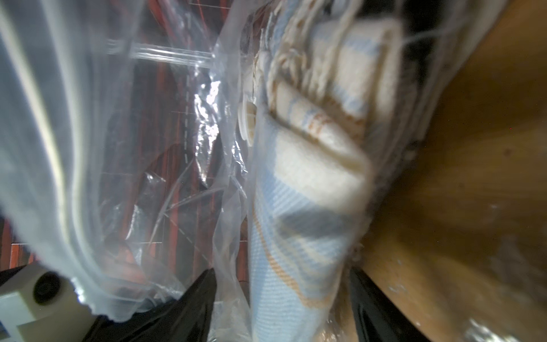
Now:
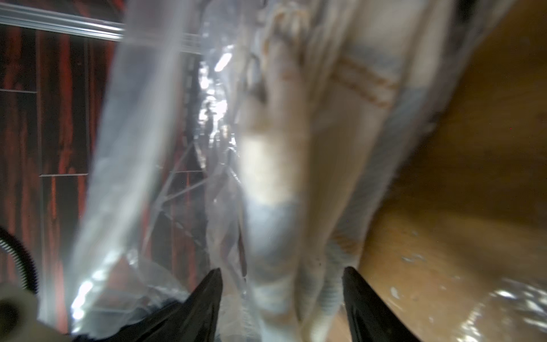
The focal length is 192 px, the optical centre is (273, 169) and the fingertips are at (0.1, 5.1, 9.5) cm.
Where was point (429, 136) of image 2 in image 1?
[409, 165]
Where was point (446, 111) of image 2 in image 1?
[425, 140]
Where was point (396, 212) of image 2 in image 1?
[385, 237]
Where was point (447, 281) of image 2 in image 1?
[423, 317]
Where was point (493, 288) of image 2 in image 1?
[462, 329]
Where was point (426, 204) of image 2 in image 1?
[408, 233]
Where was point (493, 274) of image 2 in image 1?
[461, 315]
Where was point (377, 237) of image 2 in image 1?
[368, 262]
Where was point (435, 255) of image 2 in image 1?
[414, 288]
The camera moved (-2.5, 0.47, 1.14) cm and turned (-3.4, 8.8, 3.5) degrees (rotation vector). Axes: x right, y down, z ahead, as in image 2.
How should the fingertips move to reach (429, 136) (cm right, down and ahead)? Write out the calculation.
Same point in image 1: (409, 165)
Lens distortion: small
Corrected for the turn = (409, 165) rotated by (3.4, -8.8, -3.5) degrees = (368, 148)
Parallax in x = 368 - 429 = -61 px
Pixels from centre = 368 - 273 = 95 px
Depth = (focal length × move right - pixels from centre × move ahead) / parallax = (192 × (-2.5) - 95 × 1.14) / (-61) = (-480 - 108.3) / (-61) = -588.3 / (-61) = 9.6 cm
Right of the camera = (x - centre x) × depth / focal length = (429 - 273) × 9.6 / 192 = 7.8 cm
Down from the camera = (y - centre y) × depth / focal length = (136 - 169) × 9.6 / 192 = -1.7 cm
Offset = (right, down, depth) - fingertips = (7.8, -1.7, 9.6) - (0.1, 5.1, 9.5) = (7.7, -6.8, 0.1) cm
Between the fingers? no
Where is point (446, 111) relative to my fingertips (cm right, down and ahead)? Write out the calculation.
Same point in image 1: (425, 140)
Lens distortion: small
Corrected for the turn = (425, 140) rotated by (3.4, -8.8, -3.5) degrees = (381, 124)
Parallax in x = 381 - 446 = -65 px
Pixels from centre = 381 - 273 = 108 px
Depth = (focal length × move right - pixels from centre × move ahead) / parallax = (192 × (-2.5) - 108 × 1.14) / (-65) = (-480 - 123.12) / (-65) = -603.12 / (-65) = 9.3 cm
Right of the camera ≈ 8.4 cm
Down from the camera ≈ -2.6 cm
Offset = (right, down, depth) - fingertips = (8.4, -2.6, 9.3) - (0.1, 5.1, 9.5) = (8.3, -7.7, -0.2) cm
Between the fingers? no
